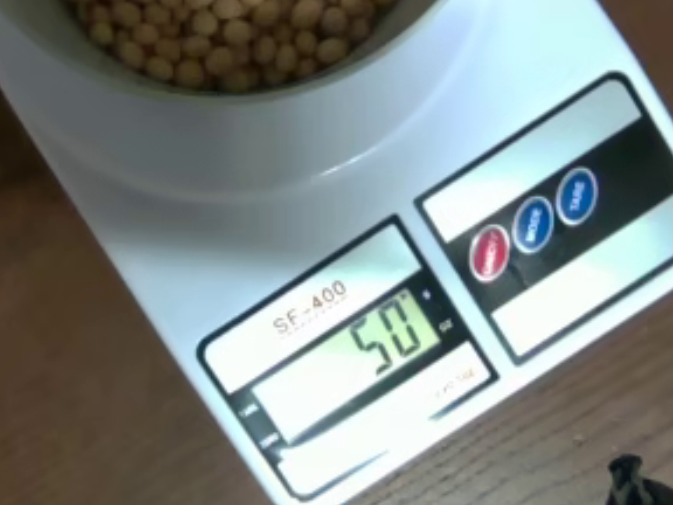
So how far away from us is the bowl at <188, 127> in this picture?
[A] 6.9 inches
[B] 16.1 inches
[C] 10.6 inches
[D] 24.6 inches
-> A
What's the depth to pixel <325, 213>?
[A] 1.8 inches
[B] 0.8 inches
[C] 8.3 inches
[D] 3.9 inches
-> C
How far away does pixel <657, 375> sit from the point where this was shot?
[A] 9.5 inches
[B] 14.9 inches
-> A
